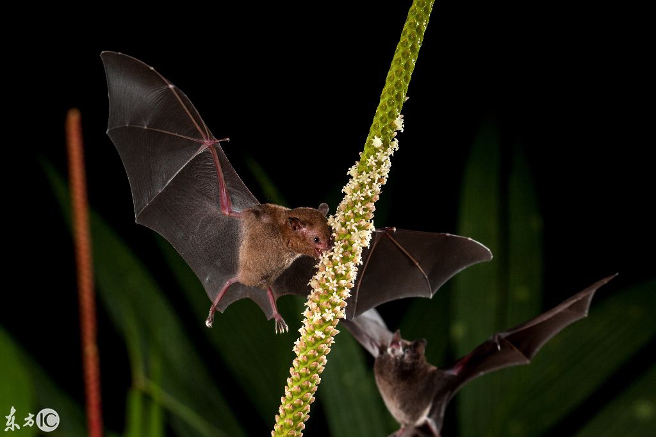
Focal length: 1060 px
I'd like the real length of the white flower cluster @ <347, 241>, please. Looks like 13.0 cm.
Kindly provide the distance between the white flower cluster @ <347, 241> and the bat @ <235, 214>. That's roughly 14.5 cm.
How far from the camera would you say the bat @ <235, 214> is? Around 66.5 cm.
